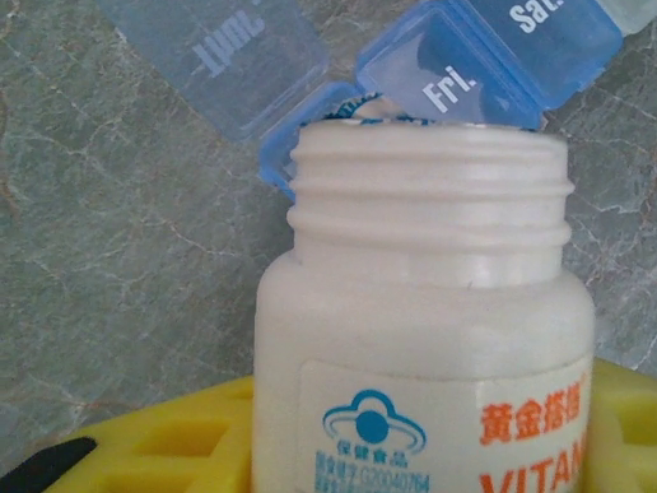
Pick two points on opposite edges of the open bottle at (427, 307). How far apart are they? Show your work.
Real span: about 4.3 cm
Edges: (256, 307), (593, 307)
Span in pixels = 593 - 256 = 337 px
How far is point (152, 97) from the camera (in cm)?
12.4
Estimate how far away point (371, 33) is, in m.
0.133
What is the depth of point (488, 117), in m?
0.114
